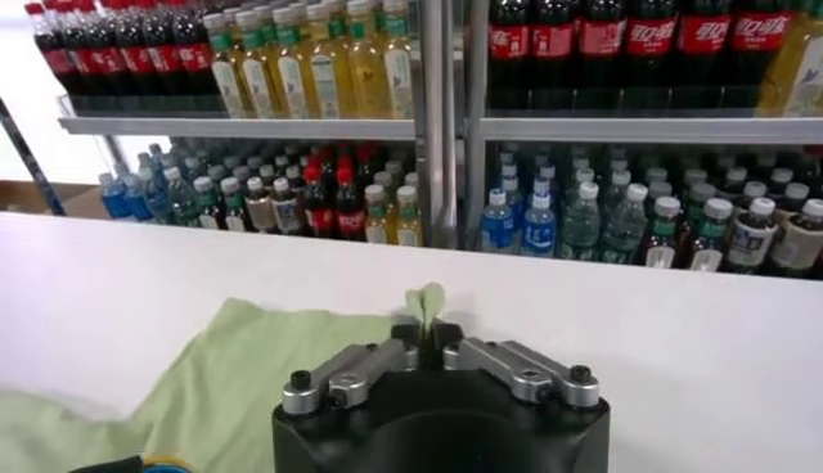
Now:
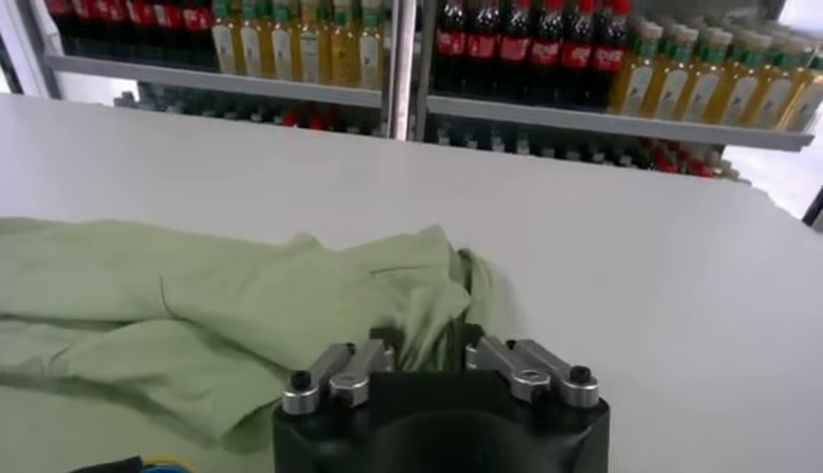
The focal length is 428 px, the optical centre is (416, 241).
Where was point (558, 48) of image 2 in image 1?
[674, 27]
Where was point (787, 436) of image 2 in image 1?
out of view
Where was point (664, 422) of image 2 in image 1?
out of view
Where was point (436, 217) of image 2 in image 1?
out of view
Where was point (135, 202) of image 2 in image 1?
out of view
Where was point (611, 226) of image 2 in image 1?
out of view
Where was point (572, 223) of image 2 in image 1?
out of view
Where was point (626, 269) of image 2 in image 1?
out of view
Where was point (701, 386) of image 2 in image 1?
out of view
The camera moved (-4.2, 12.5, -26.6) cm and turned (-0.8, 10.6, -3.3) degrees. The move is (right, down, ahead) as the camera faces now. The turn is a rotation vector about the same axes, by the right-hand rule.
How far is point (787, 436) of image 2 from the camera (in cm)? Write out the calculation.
Same point in image 1: out of view, so can't triangulate
Estimated depth ≈ 22.6 cm
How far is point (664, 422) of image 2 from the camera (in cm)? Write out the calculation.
Same point in image 1: out of view, so can't triangulate
Estimated depth ≈ 22.9 cm
